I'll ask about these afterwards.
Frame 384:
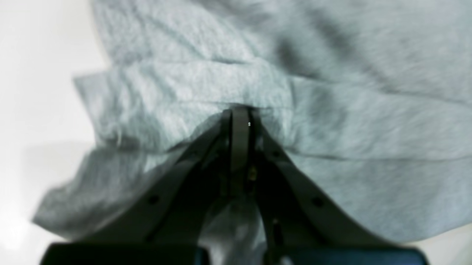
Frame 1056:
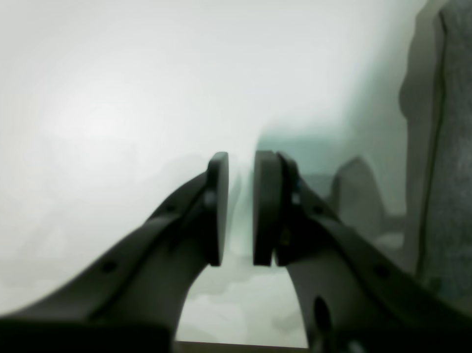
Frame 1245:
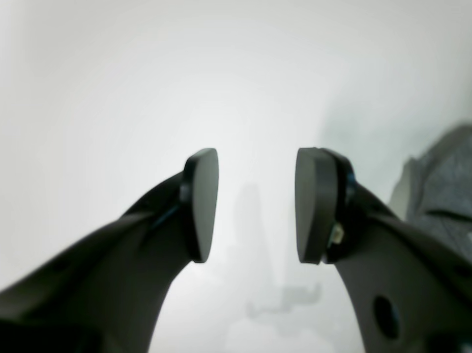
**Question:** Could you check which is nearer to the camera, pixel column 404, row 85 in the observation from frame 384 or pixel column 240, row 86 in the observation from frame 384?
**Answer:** pixel column 240, row 86 in the observation from frame 384

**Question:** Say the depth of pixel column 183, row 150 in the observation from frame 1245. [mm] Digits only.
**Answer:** 240

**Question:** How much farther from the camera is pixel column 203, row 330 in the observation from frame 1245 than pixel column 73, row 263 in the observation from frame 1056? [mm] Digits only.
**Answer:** 56

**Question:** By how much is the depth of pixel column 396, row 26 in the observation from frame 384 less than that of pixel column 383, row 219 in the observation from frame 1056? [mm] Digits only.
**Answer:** 30

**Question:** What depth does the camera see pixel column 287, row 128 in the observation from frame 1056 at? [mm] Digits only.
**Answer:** 154

